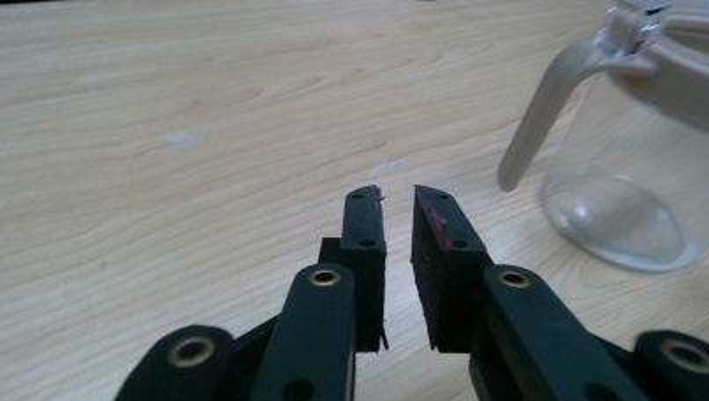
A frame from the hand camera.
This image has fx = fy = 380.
Input: Would you say the surface at (7,380) is behind the surface at (308,146), depth-wise, from the camera's view? (Y/N)
Output: N
Input: What's the distance to the surface at (120,46) from the camera position? No need to be exact.
Output: 312 mm
Input: Is the surface at (199,11) less than 910 mm out from the lens? (Y/N)
Output: Y
Input: Compare the depth of the surface at (424,143) and the surface at (190,196); which is closer to the camera?
Output: the surface at (190,196)
